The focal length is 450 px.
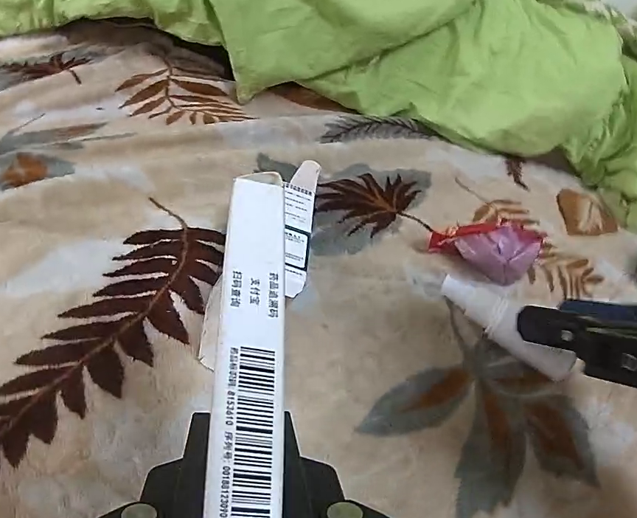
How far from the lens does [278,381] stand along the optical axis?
3.35 inches

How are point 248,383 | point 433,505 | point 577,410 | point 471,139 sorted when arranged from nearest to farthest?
point 248,383
point 433,505
point 577,410
point 471,139

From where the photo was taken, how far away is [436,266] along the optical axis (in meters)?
0.306

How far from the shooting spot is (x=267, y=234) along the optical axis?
0.107 meters

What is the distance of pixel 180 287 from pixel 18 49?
1.358ft

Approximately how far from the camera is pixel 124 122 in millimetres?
337

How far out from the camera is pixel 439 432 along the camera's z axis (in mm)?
204

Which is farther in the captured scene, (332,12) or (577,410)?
(332,12)

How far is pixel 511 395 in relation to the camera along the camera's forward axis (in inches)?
9.37

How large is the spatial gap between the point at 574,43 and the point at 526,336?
20.75 inches

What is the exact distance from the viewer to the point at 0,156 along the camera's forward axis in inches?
10.29

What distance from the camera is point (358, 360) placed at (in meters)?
0.223

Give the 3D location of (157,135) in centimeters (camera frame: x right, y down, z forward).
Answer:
(-12.0, -9.8, 32.5)

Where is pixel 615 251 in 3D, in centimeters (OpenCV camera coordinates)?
(34.3, -1.8, 44.1)

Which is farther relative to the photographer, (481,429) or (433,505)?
(481,429)

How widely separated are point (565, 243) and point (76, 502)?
1.476 ft

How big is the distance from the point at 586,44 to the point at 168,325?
670 mm

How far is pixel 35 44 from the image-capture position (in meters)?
0.409

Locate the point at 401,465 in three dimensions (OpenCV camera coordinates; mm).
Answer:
(39, 89, 184)

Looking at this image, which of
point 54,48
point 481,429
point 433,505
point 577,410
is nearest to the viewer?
point 433,505

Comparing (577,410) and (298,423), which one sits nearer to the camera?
(298,423)

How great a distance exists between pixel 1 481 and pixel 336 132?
38.6 centimetres
